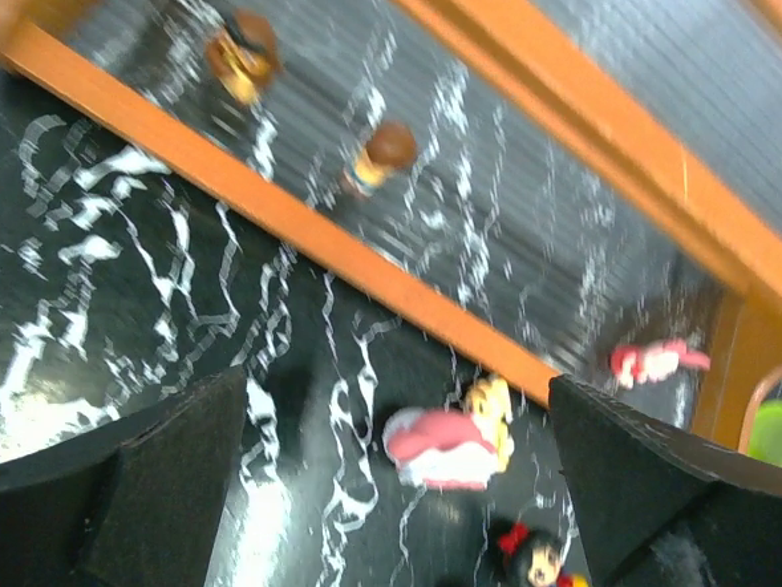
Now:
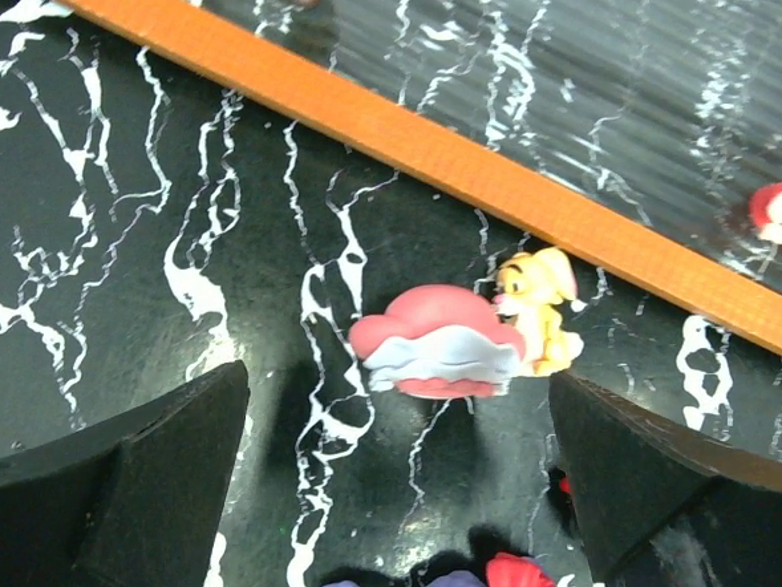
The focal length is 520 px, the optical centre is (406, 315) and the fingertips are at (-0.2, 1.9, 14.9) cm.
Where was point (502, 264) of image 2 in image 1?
[468, 388]
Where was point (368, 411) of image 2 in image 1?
[373, 493]
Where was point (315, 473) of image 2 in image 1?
[335, 541]
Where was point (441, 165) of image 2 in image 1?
[429, 314]
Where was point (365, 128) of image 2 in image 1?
[380, 283]
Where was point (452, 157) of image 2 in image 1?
[436, 309]
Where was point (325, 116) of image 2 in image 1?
[354, 271]
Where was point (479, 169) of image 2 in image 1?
[453, 318]
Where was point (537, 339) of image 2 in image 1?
[494, 442]
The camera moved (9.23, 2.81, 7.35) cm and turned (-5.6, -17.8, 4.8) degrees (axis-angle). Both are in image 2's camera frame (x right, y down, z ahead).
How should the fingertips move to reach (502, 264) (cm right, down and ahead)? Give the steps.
In image 1: (468, 388)
Lens distortion: small
Without the rotation = (468, 388) rotated by (5.6, 17.8, -4.8) degrees = (647, 328)
Shift in x = 647 - 502 = 145 px
Pixels from centre = 647 - 406 = 241 px
Depth = (focal length * move right - pixels from centre * move ahead) / shift = (520 * 9.23 - 241 * 7.35) / 145 = (4799.6 - 1771.35) / 145 = 3028.25 / 145 = 20.9 cm
Right of the camera = (x - centre x) * depth / focal length = (502 - 406) * 20.9 / 520 = 3.9 cm
Down from the camera = (y - centre y) * depth / focal length = (264 - 315) * 20.9 / 520 = -2.0 cm
From the fingertips = (right, down, depth) - fingertips = (3.9, -2.0, 20.9) - (-0.2, 1.9, 14.9) = (4.1, -3.9, 6.0) cm
Between the fingers? no
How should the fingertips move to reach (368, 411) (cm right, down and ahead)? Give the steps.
In image 1: (373, 493)
Lens distortion: small
Without the rotation = (373, 493) rotated by (5.6, 17.8, -4.8) degrees = (549, 438)
Shift in x = 549 - 368 = 181 px
Pixels from centre = 549 - 406 = 143 px
Depth = (focal length * move right - pixels from centre * move ahead) / shift = (520 * 9.23 - 143 * 7.35) / 181 = (4799.6 - 1051.05) / 181 = 3748.55 / 181 = 20.7 cm
Right of the camera = (x - centre x) * depth / focal length = (368 - 406) * 20.7 / 520 = -1.5 cm
Down from the camera = (y - centre y) * depth / focal length = (411 - 315) * 20.7 / 520 = 3.8 cm
From the fingertips = (right, down, depth) - fingertips = (-1.5, 3.8, 20.7) - (-0.2, 1.9, 14.9) = (-1.3, 1.9, 5.8) cm
Between the fingers? no
